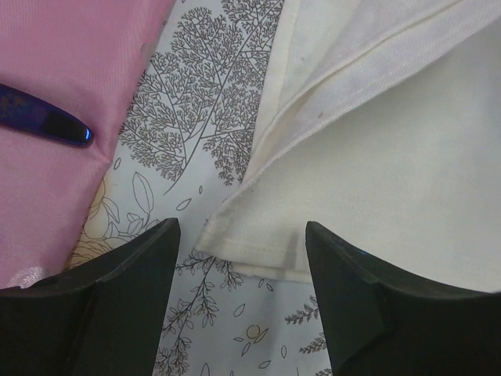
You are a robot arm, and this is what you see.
What is the remaining forward travel for the fingers to reach the cream-white soft cloth napkin at [376, 146], in millimetres?
about 55 mm
What direction, left or right, puts the gripper in line with the cream-white soft cloth napkin at [376, 146]?
right
